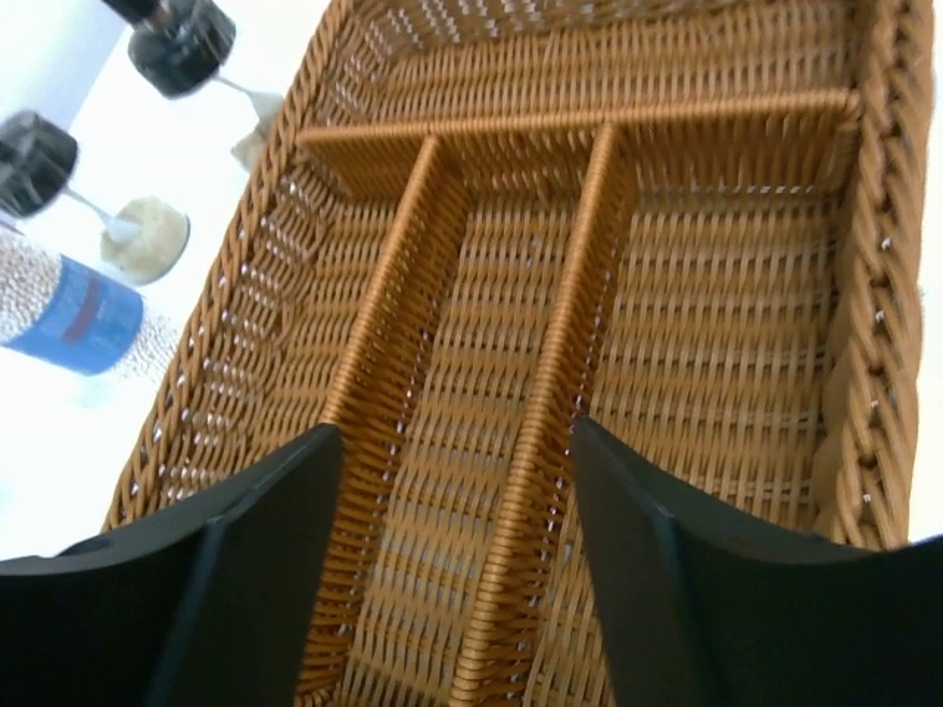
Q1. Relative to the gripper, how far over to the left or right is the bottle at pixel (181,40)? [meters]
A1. Left 0.150 meters.

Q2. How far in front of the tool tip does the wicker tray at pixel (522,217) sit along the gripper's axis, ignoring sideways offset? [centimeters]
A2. Around 16.4 centimeters.

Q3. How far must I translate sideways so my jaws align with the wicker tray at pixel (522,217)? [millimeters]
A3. Right 31 millimeters.

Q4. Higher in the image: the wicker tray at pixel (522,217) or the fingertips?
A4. The wicker tray at pixel (522,217).

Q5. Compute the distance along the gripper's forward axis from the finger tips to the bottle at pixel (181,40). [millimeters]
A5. Around 248 millimeters.

